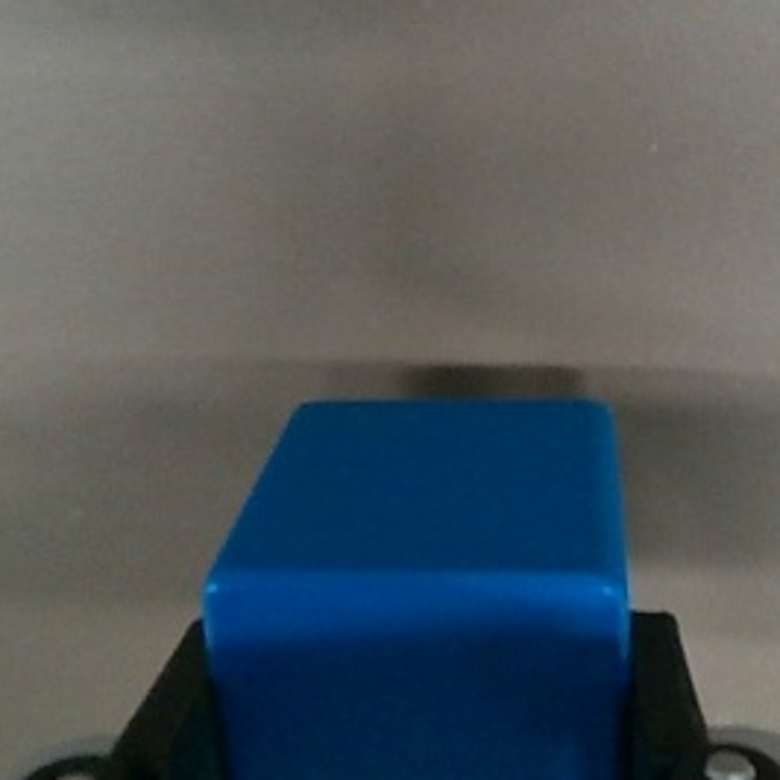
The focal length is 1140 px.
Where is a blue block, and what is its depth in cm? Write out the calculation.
Pixel: (417, 593)
Opposite edges: (209, 655), (626, 655)
Size in the image = 626 − 209 = 417 px
Real size ≈ 4.9 cm
Depth = focal length × real size / size in the image = 1140 × 4.9 / 417 = 13.4 cm
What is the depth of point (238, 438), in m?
0.19
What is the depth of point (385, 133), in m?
0.17
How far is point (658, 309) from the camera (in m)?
0.18
